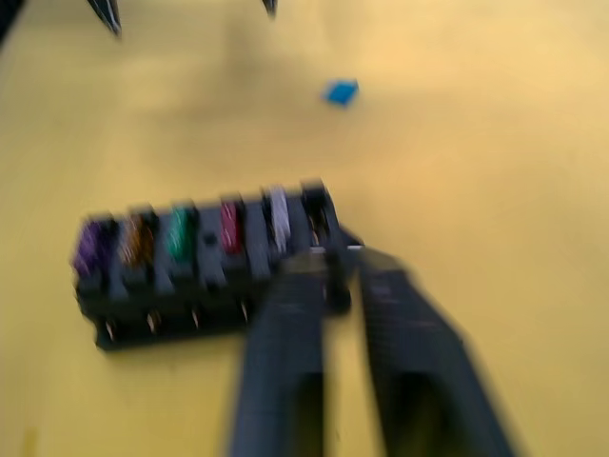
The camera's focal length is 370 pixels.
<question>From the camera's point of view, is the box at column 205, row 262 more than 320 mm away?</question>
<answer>no</answer>
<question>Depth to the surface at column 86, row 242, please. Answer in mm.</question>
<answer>about 133 mm</answer>
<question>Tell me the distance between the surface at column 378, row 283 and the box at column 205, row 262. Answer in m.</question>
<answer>about 0.075 m</answer>
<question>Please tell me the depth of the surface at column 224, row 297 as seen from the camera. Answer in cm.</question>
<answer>about 13.4 cm</answer>
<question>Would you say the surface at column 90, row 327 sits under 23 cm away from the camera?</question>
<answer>yes</answer>
